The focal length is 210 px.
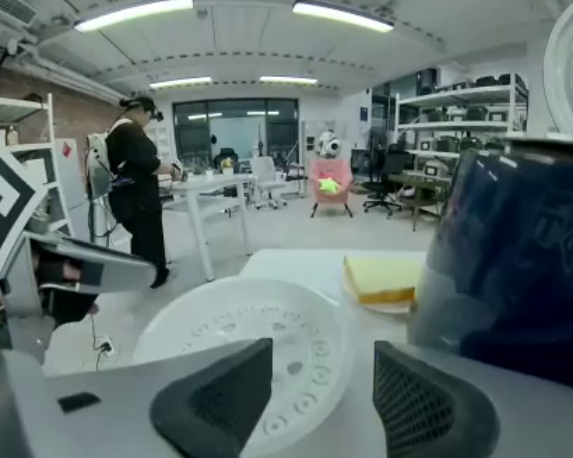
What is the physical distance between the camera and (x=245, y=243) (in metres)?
2.05

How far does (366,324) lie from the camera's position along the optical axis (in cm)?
23.7

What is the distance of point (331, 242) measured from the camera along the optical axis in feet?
7.42

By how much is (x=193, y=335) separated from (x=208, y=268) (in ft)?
5.06

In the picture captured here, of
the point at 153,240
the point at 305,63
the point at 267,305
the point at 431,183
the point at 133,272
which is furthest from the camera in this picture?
the point at 305,63

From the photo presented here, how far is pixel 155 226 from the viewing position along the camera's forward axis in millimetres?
1511

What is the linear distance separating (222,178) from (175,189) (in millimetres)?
416

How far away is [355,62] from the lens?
349.0 cm

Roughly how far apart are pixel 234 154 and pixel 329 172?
7.695 feet

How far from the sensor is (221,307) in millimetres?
273

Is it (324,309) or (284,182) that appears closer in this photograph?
(324,309)

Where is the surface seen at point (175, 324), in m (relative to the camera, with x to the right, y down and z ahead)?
(-0.135, 0.111, 0.229)

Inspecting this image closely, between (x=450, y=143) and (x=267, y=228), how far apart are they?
2778mm

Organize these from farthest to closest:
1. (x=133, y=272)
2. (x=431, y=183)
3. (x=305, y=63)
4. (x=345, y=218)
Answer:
(x=305, y=63) > (x=345, y=218) > (x=431, y=183) > (x=133, y=272)

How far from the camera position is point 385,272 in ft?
0.95

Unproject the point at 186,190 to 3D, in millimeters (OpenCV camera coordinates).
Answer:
(-698, -267, 1434)

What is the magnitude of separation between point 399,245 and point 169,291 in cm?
220.9

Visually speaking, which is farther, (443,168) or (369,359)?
(443,168)

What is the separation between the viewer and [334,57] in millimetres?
3411

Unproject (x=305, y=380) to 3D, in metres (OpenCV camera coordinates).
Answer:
(0.013, 0.142, 0.170)

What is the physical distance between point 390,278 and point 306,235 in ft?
7.33

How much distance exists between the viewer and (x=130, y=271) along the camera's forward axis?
170 mm

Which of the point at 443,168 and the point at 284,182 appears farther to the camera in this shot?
the point at 284,182
